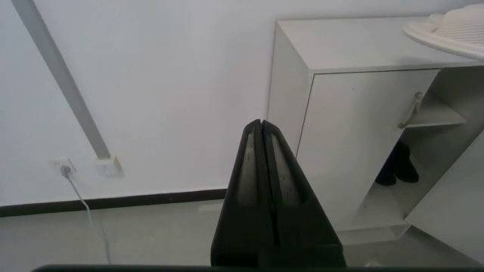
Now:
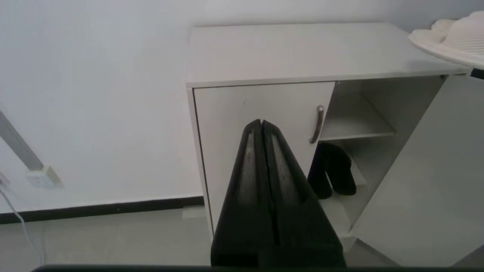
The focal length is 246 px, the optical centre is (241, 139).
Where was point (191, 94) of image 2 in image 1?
[311, 80]
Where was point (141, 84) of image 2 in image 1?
[219, 74]
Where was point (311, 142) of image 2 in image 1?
[401, 127]
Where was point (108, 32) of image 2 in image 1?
[199, 23]
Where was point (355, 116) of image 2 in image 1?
[424, 106]
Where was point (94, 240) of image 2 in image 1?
[152, 228]
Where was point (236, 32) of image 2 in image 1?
[323, 23]
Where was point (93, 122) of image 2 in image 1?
[166, 111]
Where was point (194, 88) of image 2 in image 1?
[315, 74]
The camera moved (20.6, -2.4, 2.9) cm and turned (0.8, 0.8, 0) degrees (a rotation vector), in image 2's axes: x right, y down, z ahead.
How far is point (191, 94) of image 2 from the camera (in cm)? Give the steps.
In image 1: (311, 80)
Lens distortion: small
Without the rotation = (311, 80) rotated by (-0.8, -0.8, 0) degrees = (307, 84)
Parallax in x = 307 - 191 = 116 px
Pixels from centre = 307 - 241 = 66 px
Depth = (focal length · move right - pixels from centre · move ahead) / parallax = (246 · 20.6 - 66 · 2.9) / 116 = (5067.6 - 191.4) / 116 = 4876.2 / 116 = 42.0 cm
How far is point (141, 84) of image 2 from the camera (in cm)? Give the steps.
In image 1: (219, 74)
Lens distortion: small
Without the rotation = (219, 74) rotated by (-0.8, -0.8, 0) degrees = (216, 78)
Parallax in x = 216 - 141 = 75 px
Pixels from centre = 216 - 241 = -25 px
Depth = (focal length · move right - pixels from centre · move ahead) / parallax = (246 · 20.6 - (-25) · 2.9) / 75 = (5067.6 - (-72.5)) / 75 = 5140.1 / 75 = 68.5 cm
